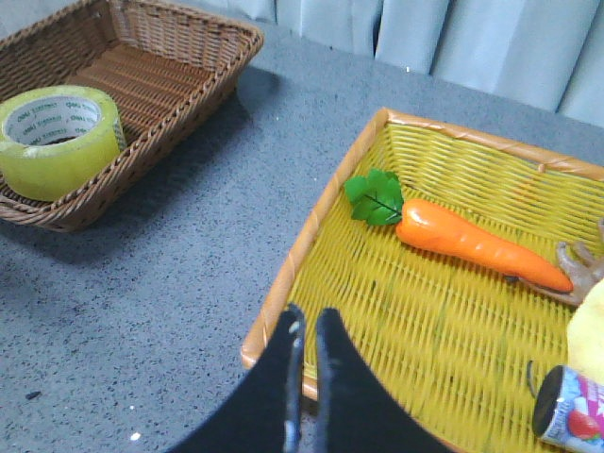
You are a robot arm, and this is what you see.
Pixel (577, 228) is at a depth of 407 mm.
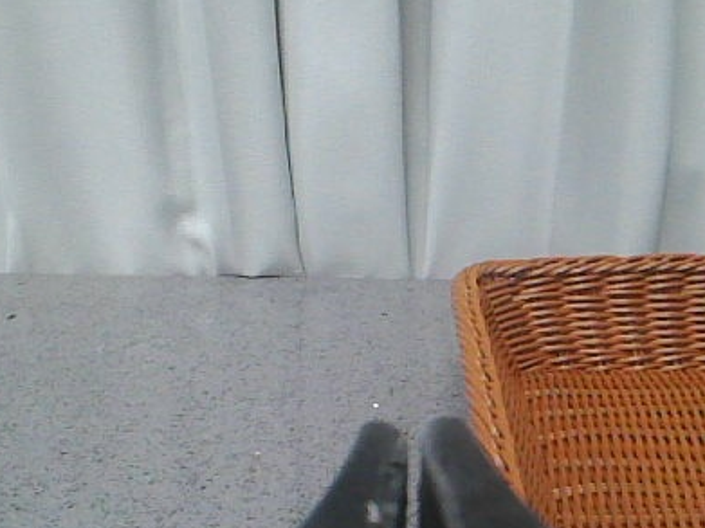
Pixel (428, 146) is at a depth of 639 mm.
